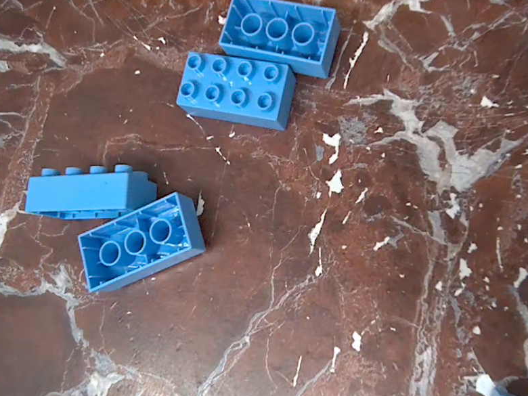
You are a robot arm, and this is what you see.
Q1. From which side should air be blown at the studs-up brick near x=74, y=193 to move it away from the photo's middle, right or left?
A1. right

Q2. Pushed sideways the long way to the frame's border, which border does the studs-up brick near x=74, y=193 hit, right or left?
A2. right

